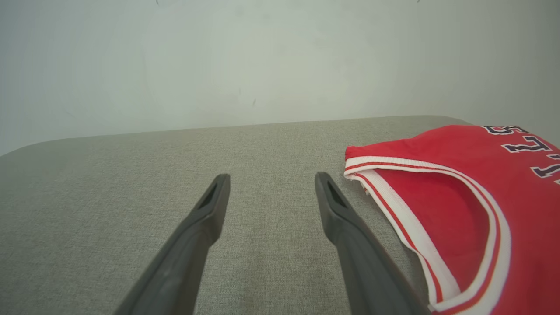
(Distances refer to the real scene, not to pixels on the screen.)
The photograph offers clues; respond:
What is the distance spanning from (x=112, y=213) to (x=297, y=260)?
194mm

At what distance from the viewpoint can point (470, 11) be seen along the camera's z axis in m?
0.387

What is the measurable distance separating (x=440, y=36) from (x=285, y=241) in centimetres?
52.3

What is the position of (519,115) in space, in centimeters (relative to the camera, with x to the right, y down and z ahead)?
(56.2, -14.0, 47.2)

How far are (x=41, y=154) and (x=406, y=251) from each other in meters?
0.508

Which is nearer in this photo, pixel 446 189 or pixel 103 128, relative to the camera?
pixel 446 189

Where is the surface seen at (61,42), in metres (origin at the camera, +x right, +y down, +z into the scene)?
(-0.535, -0.327, 0.491)

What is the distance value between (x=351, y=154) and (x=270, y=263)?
0.128 meters

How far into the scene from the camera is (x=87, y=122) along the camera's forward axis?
61.2cm

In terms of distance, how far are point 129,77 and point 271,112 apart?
0.367m

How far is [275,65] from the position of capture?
19.19 inches

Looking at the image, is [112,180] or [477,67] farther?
[477,67]

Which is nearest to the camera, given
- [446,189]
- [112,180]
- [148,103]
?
[446,189]

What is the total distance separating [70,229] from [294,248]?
21.7 cm

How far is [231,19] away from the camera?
44.3 centimetres

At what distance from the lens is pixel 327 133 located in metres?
0.348

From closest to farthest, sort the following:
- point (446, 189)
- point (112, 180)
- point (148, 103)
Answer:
1. point (446, 189)
2. point (112, 180)
3. point (148, 103)

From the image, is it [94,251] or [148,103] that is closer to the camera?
[94,251]

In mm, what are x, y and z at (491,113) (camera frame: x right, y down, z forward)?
(495, -146, 481)

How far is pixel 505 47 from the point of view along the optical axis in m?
0.407

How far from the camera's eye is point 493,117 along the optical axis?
485 millimetres

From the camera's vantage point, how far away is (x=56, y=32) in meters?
0.479

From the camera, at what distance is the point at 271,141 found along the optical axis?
1.081 ft
